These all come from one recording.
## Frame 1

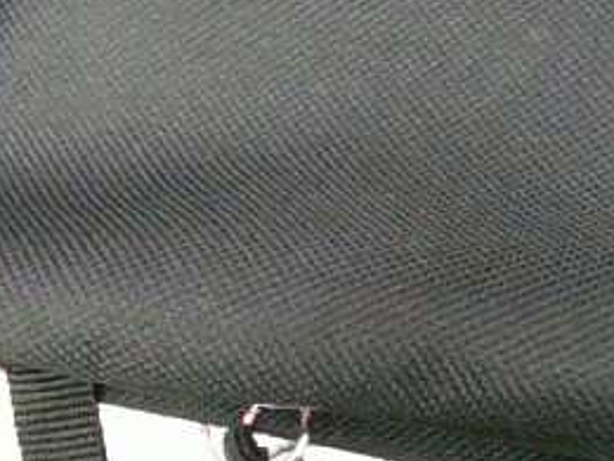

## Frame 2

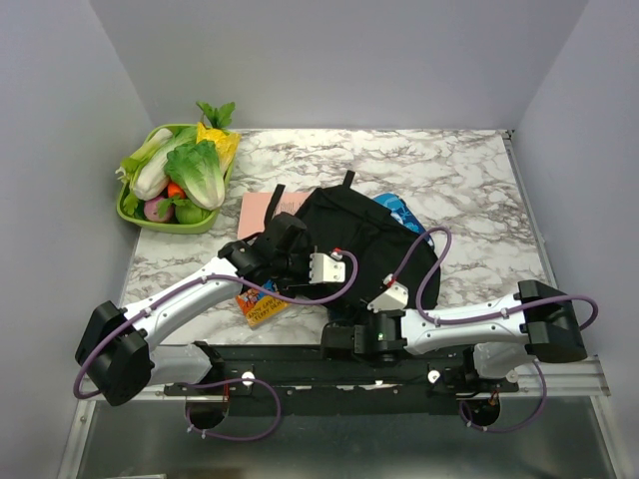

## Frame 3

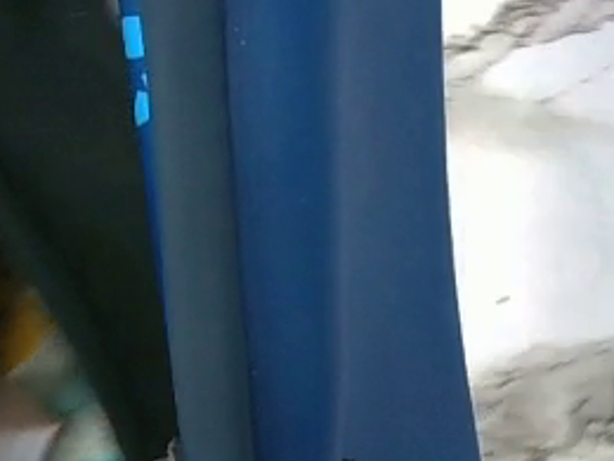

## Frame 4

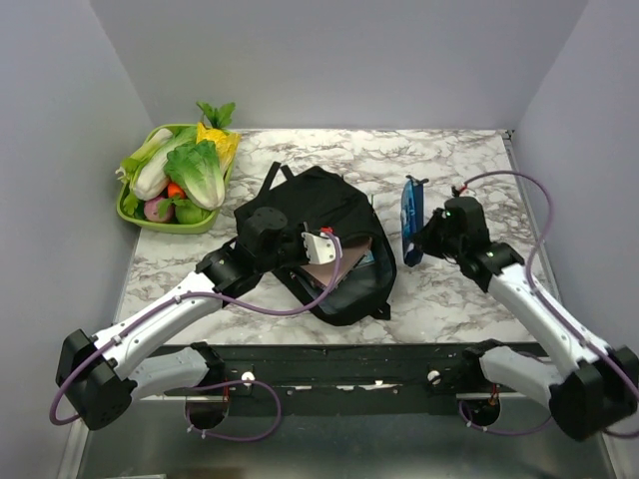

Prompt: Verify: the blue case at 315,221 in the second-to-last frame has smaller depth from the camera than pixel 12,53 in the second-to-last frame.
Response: yes

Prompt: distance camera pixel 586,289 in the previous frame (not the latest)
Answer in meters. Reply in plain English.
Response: Approximately 0.26 m.

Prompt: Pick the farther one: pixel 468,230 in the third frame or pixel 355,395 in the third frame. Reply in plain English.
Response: pixel 468,230 in the third frame

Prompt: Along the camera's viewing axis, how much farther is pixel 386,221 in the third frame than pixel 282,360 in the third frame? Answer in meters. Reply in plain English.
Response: by 0.04 m

